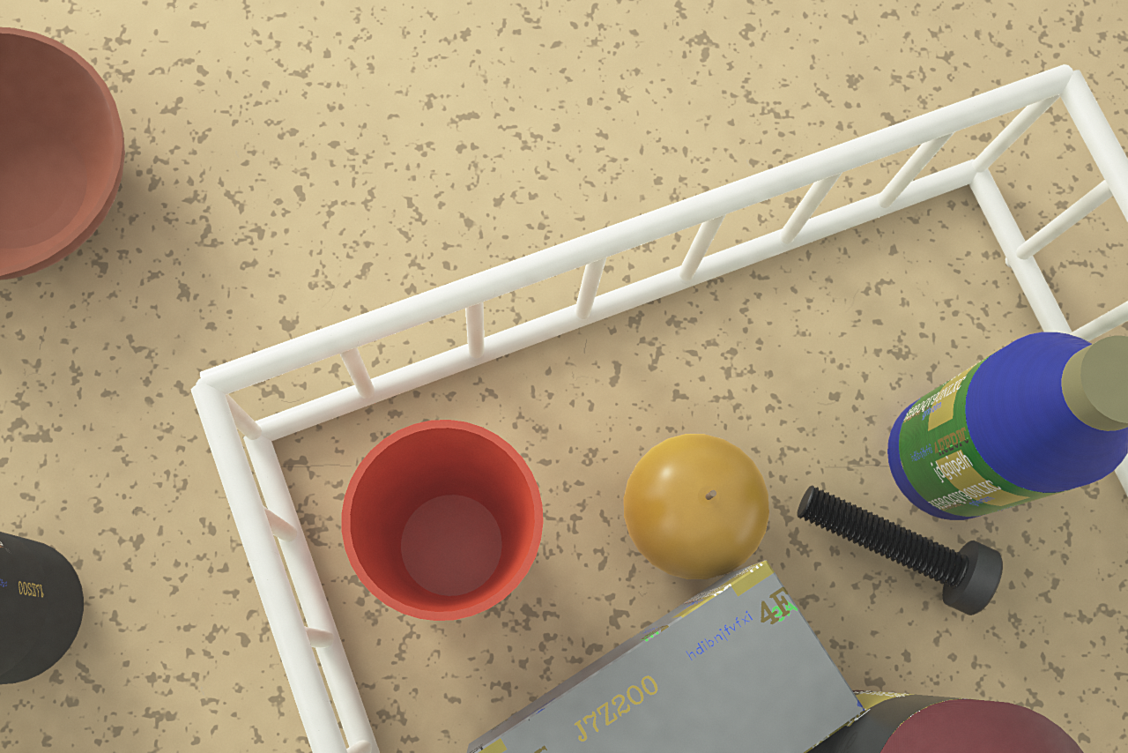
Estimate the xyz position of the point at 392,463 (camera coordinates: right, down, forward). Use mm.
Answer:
(-64, 32, 422)

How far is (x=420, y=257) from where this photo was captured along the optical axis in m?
0.527

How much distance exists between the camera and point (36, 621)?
1.414ft

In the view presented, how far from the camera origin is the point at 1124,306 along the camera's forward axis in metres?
0.472

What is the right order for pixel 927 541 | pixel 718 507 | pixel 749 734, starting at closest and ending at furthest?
pixel 749 734 → pixel 718 507 → pixel 927 541

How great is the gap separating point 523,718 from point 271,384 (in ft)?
0.625

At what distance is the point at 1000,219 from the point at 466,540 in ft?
0.955

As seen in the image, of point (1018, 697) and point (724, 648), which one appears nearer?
point (724, 648)

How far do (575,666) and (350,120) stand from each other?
273 mm

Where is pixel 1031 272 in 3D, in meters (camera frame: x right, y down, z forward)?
(0.218, -0.048, 0.531)

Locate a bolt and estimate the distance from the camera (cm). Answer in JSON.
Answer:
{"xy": [938, 562], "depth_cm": 48.6}

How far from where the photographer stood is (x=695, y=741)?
0.411m

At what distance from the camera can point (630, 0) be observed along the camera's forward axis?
566 millimetres

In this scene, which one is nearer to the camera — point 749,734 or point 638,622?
point 749,734

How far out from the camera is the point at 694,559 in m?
0.455

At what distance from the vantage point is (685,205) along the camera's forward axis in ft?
1.414

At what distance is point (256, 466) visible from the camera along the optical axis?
0.487m

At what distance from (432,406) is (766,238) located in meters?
0.172
